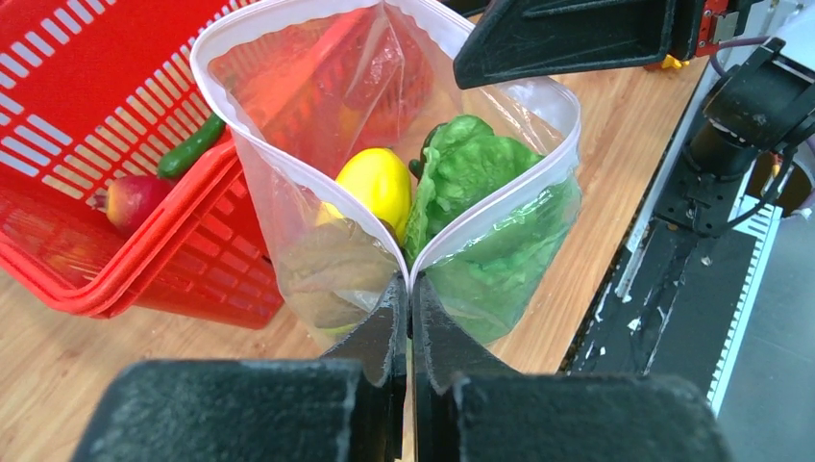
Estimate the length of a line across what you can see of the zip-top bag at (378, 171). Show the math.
True size ~ 13.3 cm
Opposite edges: (245, 174), (575, 168)
Apparent size = sqrt((575 - 245)**2 + (174 - 168)**2) = 330 px
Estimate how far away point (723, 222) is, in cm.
44.3
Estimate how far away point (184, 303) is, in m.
0.30
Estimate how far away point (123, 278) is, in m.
0.23
